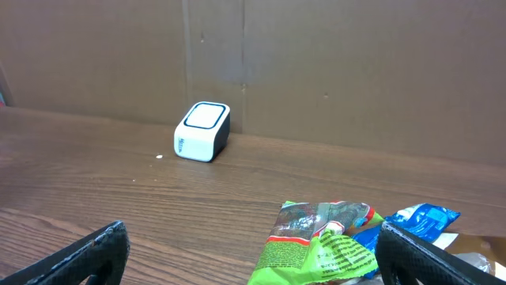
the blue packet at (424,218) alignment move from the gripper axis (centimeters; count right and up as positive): 21, -14
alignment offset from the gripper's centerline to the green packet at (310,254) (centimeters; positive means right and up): 6, -13
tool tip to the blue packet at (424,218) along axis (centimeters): 17
